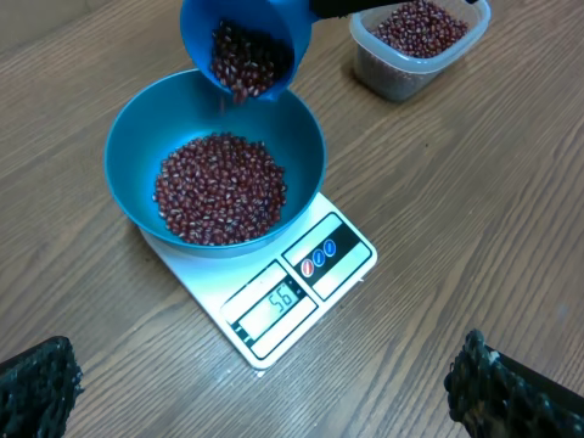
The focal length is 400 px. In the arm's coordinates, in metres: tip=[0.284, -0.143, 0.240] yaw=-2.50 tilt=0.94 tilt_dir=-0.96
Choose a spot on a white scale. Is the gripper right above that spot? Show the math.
White scale: pixel (265, 291)
Spot straight below the gripper: (253, 407)
Error right in the picture ≈ 0.007 m
Error up in the picture ≈ 0.090 m
Picture right, in the arm's axes = (cos(yaw), sin(yaw)) = (cos(-2.50), sin(-2.50)) = (-0.801, -0.598)
Picture up, in the arm's axes = (-sin(yaw), cos(yaw)) = (0.598, -0.801)
Move = error right × picture right + error up × picture up = 0.007 × (-0.801, -0.598) + 0.090 × (0.598, -0.801) = (0.048, -0.076) m
Goal = tip + move = (0.284, -0.143) + (0.048, -0.076) = (0.332, -0.219) m
Length of the move = √(0.048² + (-0.076)²) = 0.090 m
Lined up (within 0.02 m)? 0.090 ≥ 0.02, so no
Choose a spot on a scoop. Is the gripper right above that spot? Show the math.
Scoop: pixel (285, 18)
Spot straight below the gripper: (253, 407)
Error right in the picture ≈ 0.009 m
Error up in the picture ≈ 0.196 m
Picture right, in the arm's axes = (cos(yaw), sin(yaw)) = (cos(-2.50), sin(-2.50)) = (-0.801, -0.598)
Picture up, in the arm's axes = (-sin(yaw), cos(yaw)) = (0.598, -0.801)
Move = error right × picture right + error up × picture up = 0.009 × (-0.801, -0.598) + 0.196 × (0.598, -0.801) = (0.110, -0.162) m
Goal = tip + move = (0.284, -0.143) + (0.110, -0.162) = (0.394, -0.305) m
Length of the move = √(0.110² + (-0.162)²) = 0.196 m
Lined up (within 0.02 m)? 0.196 ≥ 0.02, so no
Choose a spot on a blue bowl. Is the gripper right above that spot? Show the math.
Blue bowl: pixel (181, 110)
Spot straight below the gripper: (253, 407)
Error right in the picture ≈ -0.074 m
Error up in the picture ≈ 0.237 m
Picture right, in the arm's axes = (cos(yaw), sin(yaw)) = (cos(-2.50), sin(-2.50)) = (-0.801, -0.598)
Picture up, in the arm's axes = (-sin(yaw), cos(yaw)) = (0.598, -0.801)
Move = error right × picture right + error up × picture up = -0.074 × (-0.801, -0.598) + 0.237 × (0.598, -0.801) = (0.201, -0.146) m
Goal = tip + move = (0.284, -0.143) + (0.201, -0.146) = (0.485, -0.289) m
Length of the move = √(0.201² + (-0.146)²) = 0.248 m
Lined up (within 0.02 m)? 0.248 ≥ 0.02, so no
